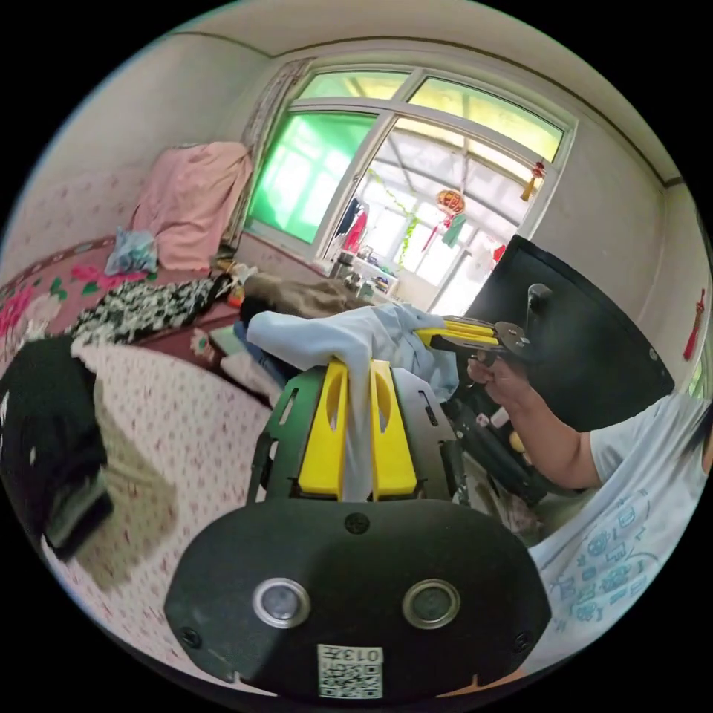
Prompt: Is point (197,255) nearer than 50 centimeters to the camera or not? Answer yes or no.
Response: no

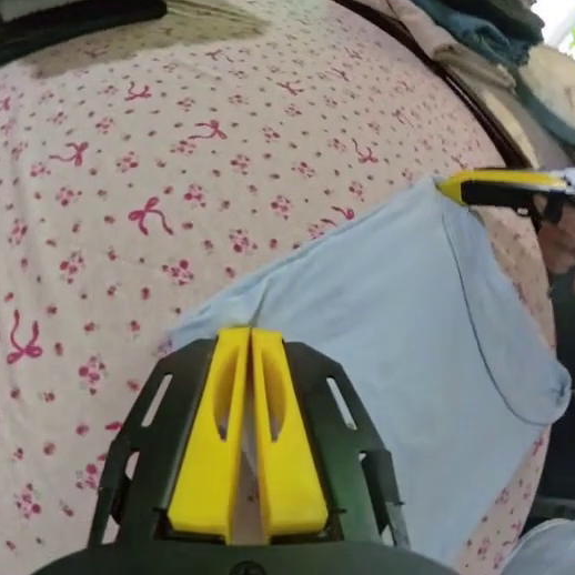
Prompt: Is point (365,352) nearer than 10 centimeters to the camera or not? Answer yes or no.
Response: no

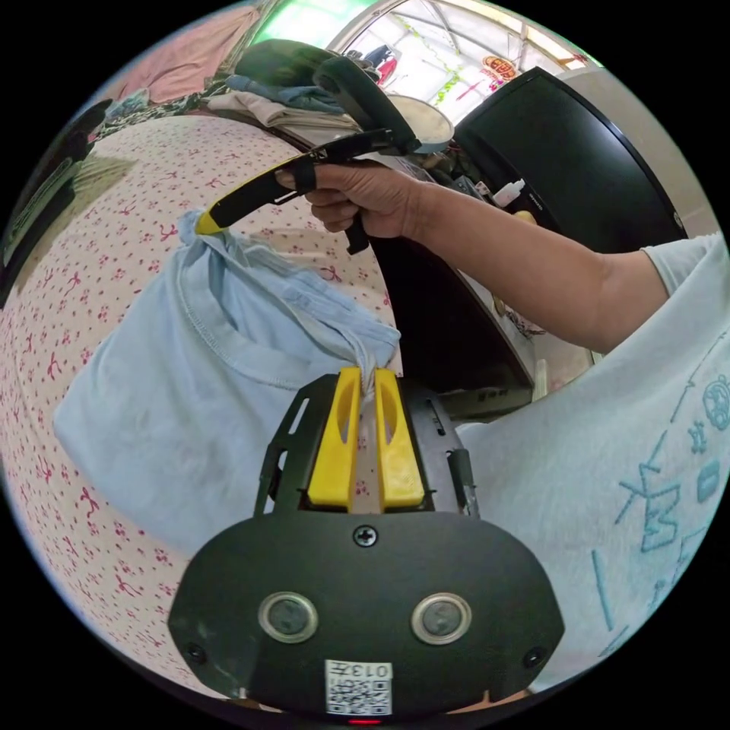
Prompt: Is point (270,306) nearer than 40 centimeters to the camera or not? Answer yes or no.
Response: yes

